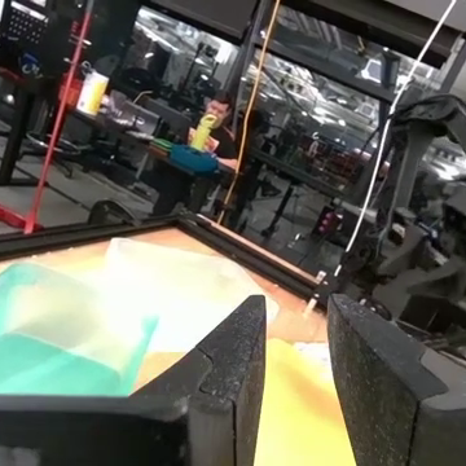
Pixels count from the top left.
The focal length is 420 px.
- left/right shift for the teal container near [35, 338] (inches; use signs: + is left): 8.1
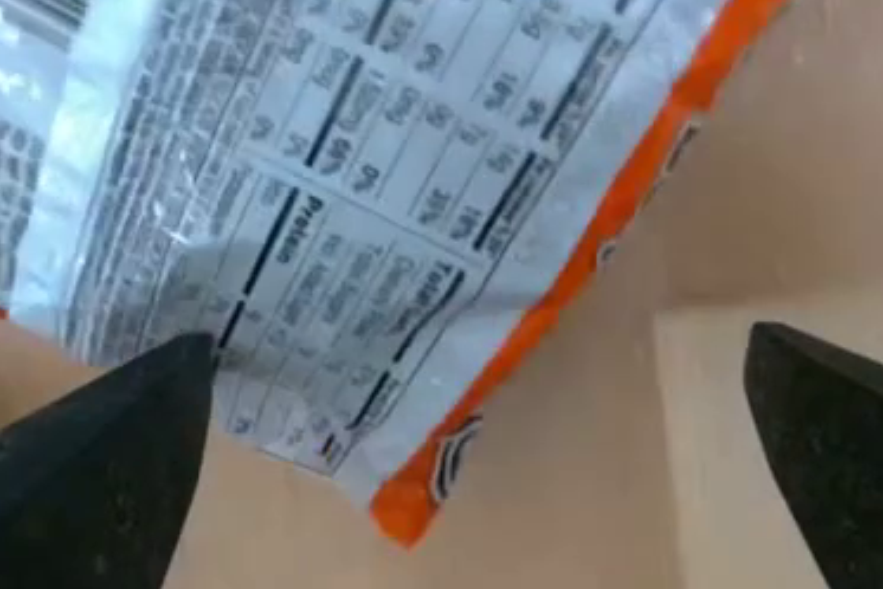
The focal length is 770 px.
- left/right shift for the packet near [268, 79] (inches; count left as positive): 1.0
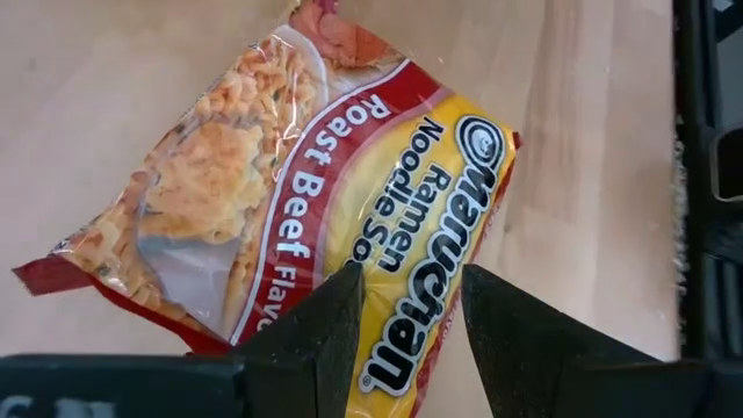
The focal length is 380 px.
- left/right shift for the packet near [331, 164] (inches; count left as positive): 0.9
